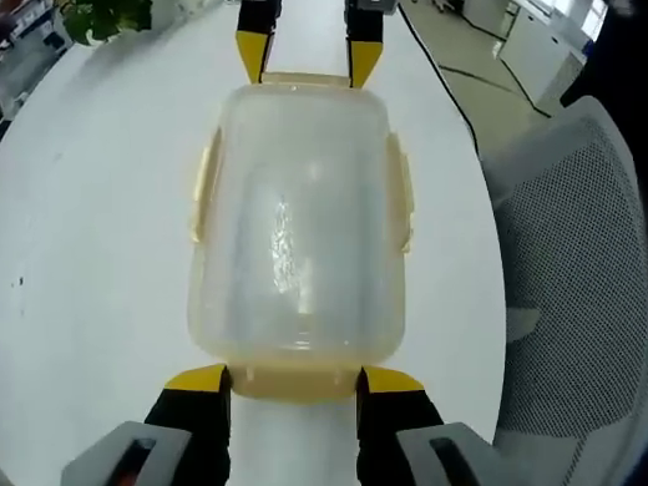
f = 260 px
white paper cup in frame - No.
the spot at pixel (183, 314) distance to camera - 19.0 centimeters.
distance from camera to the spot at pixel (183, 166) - 23.7 centimeters.
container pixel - (293, 222)
